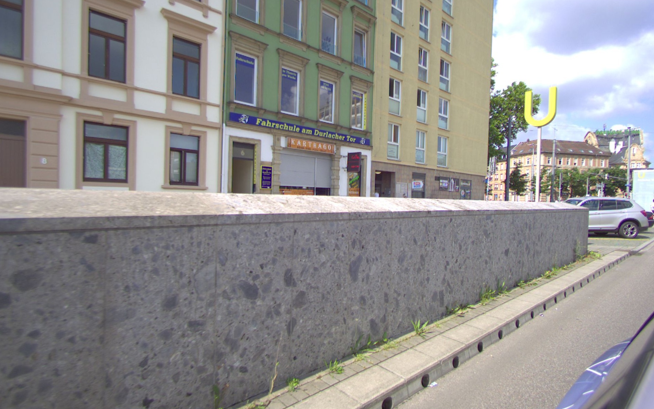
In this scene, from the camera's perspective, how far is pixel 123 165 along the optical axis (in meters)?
11.8

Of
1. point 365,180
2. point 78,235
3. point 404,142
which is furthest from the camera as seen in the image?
point 404,142

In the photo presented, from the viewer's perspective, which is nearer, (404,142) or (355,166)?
(355,166)

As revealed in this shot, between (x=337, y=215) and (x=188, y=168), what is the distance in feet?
39.3

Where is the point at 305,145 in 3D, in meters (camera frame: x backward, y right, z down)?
(-16.48, -1.02, -2.74)

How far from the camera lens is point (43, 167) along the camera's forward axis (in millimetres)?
10021

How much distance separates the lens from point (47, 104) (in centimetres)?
1005

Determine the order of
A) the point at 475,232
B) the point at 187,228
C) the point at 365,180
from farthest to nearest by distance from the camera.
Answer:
the point at 365,180 → the point at 475,232 → the point at 187,228

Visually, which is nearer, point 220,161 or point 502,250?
point 502,250

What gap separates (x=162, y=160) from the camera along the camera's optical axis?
40.7 ft

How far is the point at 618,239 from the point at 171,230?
16487 mm

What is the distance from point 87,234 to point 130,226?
0.64 ft

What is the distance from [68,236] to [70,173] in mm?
11301

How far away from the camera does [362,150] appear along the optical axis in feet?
63.8

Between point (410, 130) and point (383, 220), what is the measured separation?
2015 centimetres

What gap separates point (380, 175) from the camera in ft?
75.1

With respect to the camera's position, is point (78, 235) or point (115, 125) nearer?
point (78, 235)

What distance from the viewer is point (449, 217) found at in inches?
160

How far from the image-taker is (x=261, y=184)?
15142mm

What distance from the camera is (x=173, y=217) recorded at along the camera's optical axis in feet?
6.54

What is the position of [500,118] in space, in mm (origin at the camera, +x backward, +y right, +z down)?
(-45307, 22988, -10980)

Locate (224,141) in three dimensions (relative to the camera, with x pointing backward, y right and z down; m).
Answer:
(-13.97, -4.20, -2.51)

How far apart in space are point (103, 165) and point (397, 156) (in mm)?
15944
